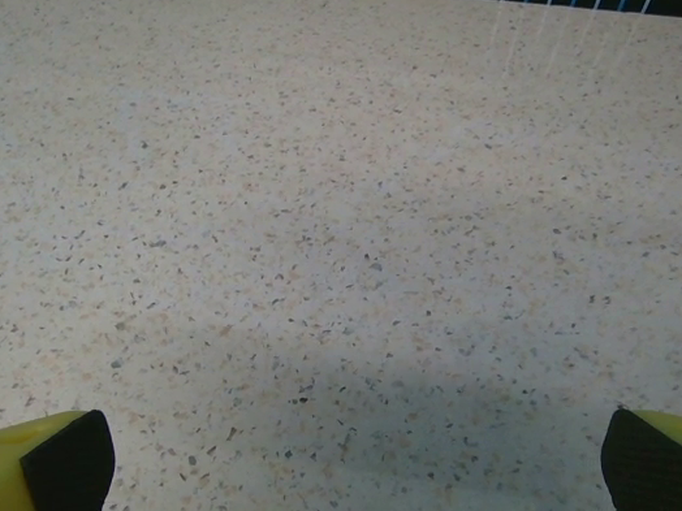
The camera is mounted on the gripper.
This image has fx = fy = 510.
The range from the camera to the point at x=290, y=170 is 270 millimeters.
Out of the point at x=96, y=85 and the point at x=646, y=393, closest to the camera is the point at x=646, y=393.
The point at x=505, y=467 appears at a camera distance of 176 millimeters.
